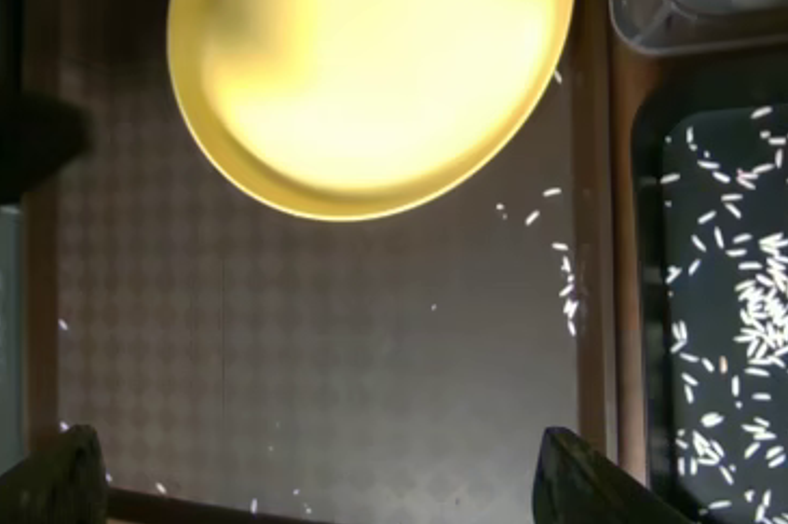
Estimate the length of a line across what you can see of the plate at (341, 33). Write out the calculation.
Physical size: about 18.3 cm
Edges: (169, 33), (566, 33)
Apparent size = 566 - 169 = 397 px
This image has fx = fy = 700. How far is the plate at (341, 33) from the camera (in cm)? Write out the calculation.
Distance = focal length * physical size / apparent size = 700 * 18.3 / 397 = 32.3 cm
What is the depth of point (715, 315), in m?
0.256
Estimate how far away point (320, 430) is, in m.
0.322
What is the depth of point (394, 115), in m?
0.311
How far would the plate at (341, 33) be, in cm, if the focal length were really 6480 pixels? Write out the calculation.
Distance = focal length * physical size / apparent size = 6480 * 18.3 / 397 = 298.7 cm
